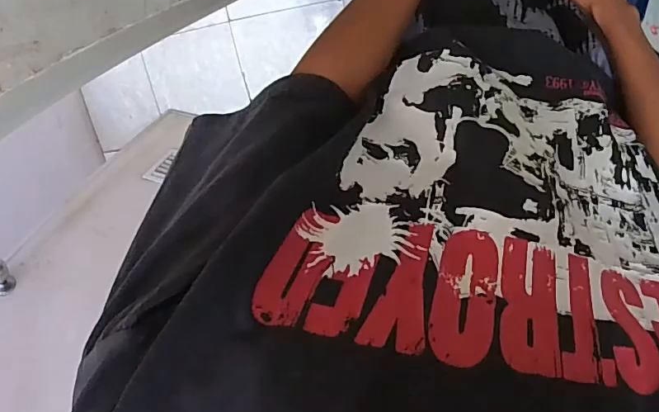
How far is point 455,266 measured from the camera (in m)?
0.259

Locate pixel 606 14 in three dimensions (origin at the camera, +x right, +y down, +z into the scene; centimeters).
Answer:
(29.1, -20.0, 45.3)

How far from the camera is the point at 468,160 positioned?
316 millimetres

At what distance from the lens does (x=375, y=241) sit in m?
0.275

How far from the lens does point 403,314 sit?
23.6 centimetres

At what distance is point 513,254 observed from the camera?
0.264 m

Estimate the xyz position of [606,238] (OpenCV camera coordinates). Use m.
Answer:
(0.176, 0.026, 0.292)

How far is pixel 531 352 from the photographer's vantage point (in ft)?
0.722

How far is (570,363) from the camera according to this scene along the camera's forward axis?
0.216m

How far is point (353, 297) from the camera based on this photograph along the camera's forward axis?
9.66 inches

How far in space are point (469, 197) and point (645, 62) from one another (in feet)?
0.932

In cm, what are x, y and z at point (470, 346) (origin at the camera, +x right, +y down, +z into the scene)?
(6.2, 6.7, 22.4)

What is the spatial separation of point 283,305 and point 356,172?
12.3cm

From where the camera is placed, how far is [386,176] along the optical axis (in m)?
0.331
